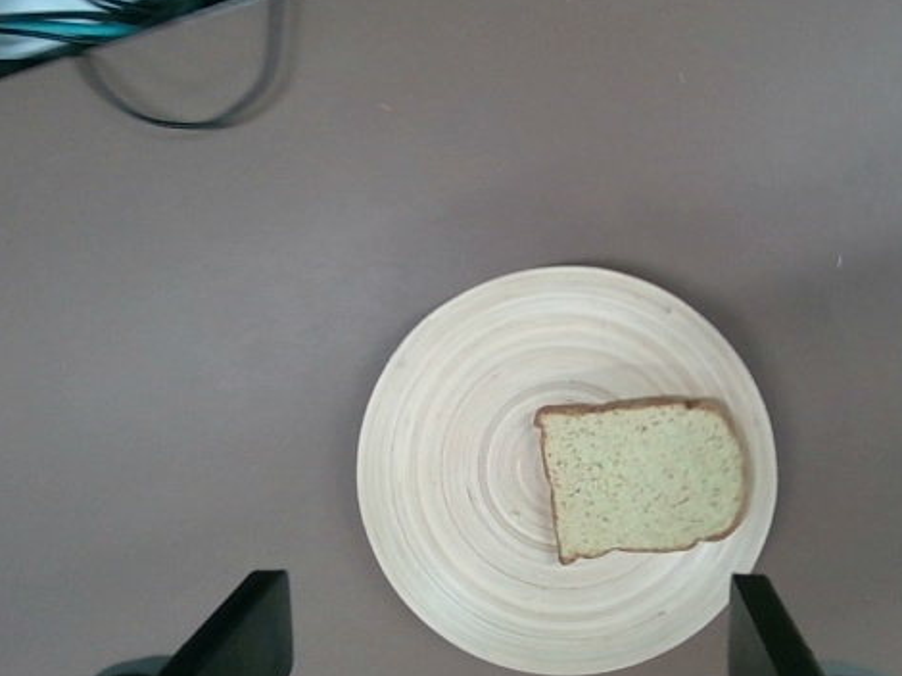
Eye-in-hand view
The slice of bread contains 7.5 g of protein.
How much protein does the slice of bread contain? The slice of bread contains 7.5 g of protein.
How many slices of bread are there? There is one slice of bread.
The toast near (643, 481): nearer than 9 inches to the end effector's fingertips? no
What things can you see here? I can see a slice of bread, a round pale plate, some dark cables and two dark gripper fingers on a greyish-brown surface.
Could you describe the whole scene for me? A camera looks down on a plain greyish-brown surface where a round, pale plate with a ringed pattern holds a brown-crusted slice of bread. Dark cables show in the top left corner, with one looping out over the surface. Two dark gripper fingers poke in along the bottom edge.
